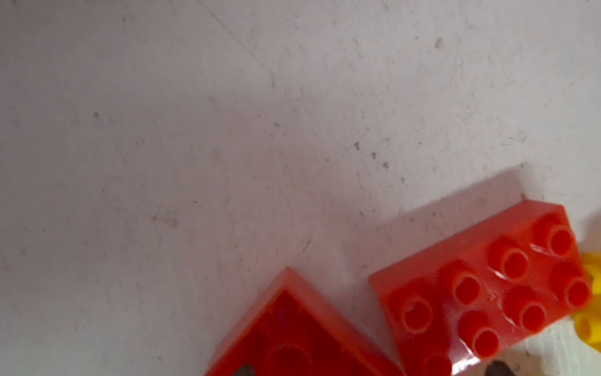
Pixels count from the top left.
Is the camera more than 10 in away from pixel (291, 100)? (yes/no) No.
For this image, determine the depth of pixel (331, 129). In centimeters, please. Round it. Roughly 12 cm.
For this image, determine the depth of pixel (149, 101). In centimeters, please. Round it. Estimated at 12 cm.
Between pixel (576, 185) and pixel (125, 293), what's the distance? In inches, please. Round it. I get 6 in.
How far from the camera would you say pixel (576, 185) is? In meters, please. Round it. It's about 0.12 m away.
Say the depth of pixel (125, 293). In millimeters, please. 126 mm or so.
